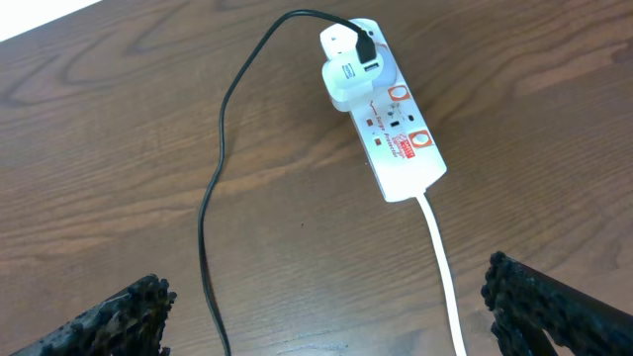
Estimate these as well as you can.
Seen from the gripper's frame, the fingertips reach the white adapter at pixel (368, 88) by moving 5.0 cm to the right, 2.1 cm up and 24.1 cm forward.
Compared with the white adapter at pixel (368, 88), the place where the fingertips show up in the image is lower.
